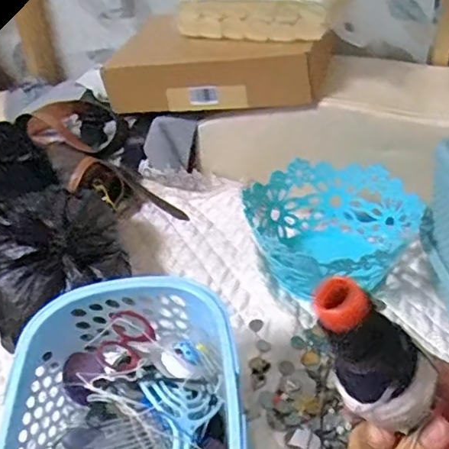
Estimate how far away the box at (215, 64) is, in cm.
100.4
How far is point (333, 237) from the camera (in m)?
0.768
